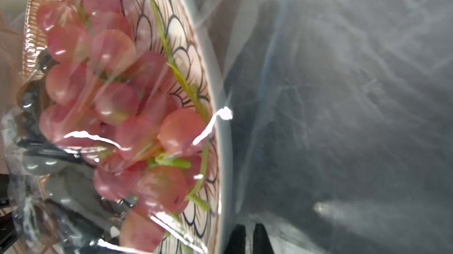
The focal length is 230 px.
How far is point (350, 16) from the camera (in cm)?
8.3
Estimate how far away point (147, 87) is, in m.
0.104
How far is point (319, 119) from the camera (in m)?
0.093
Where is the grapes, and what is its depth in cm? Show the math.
Location: (123, 102)
Edges: (99, 92), (135, 114)
Apparent size = sqrt((135 - 99)**2 + (114 - 92)**2) = 42 px
Physical size ~ 1.8 cm
Depth = focal length * physical size / apparent size = 230 * 1.8 / 42 = 9.9 cm
